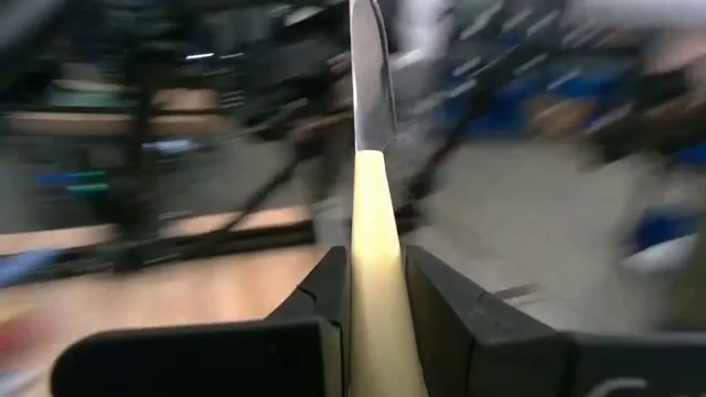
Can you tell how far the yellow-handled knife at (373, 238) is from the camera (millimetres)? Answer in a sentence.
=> In camera coordinates, the yellow-handled knife at (373, 238) has a depth of 107mm.
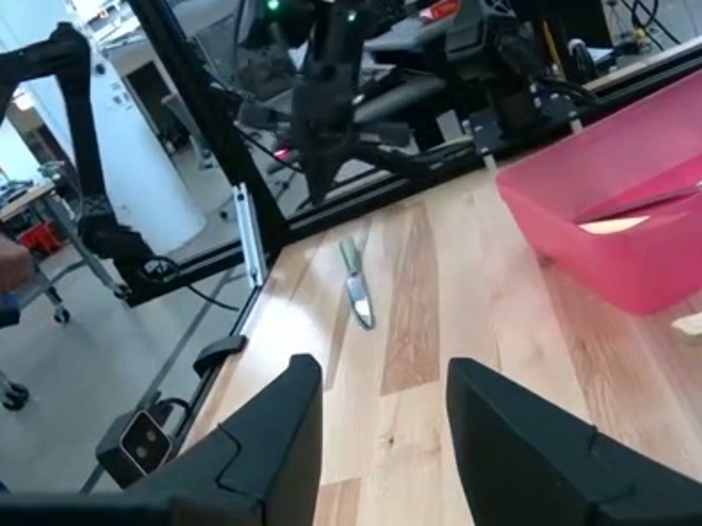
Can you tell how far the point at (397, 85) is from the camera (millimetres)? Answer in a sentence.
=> In camera coordinates, the point at (397, 85) has a depth of 1165mm.
